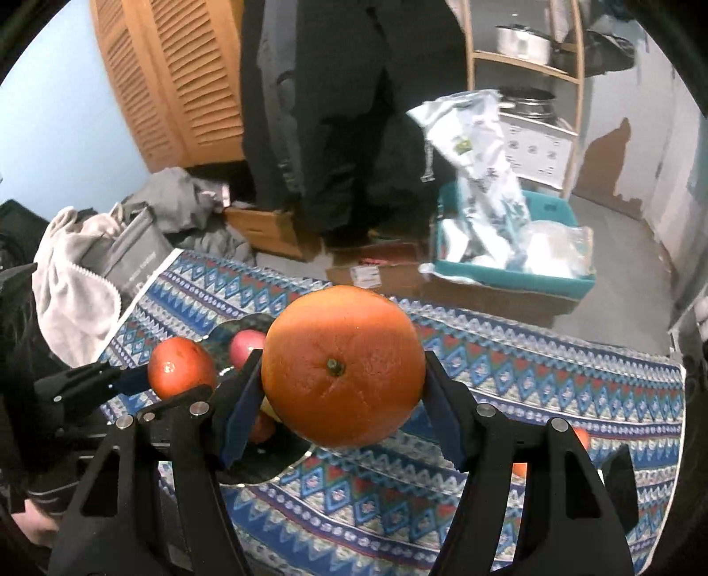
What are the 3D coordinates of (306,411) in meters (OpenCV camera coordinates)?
(-0.012, 0.041, 0.083)

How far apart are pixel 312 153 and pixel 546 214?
22.89 inches

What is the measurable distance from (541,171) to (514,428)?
28.29 inches

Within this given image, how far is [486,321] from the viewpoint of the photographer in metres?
0.336

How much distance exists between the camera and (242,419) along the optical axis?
7.8cm

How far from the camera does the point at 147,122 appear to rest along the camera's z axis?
2.348 ft

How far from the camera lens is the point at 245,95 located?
495mm

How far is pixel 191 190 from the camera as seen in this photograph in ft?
2.522

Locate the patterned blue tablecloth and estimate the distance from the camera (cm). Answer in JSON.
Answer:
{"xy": [531, 377], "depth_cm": 28.9}

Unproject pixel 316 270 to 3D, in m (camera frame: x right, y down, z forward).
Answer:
(-0.094, -0.059, 0.992)

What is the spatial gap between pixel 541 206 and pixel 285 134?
63.7cm

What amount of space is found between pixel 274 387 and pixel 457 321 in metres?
0.315

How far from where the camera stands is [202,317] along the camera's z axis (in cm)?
46.1

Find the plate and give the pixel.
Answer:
[266, 465]

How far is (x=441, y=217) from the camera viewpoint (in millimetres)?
521

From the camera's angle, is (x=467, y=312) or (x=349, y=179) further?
(x=349, y=179)

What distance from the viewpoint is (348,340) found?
86mm

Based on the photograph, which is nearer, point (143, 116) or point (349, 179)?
point (349, 179)

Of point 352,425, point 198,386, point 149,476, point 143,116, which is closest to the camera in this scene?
point 149,476

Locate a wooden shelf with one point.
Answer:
[532, 66]
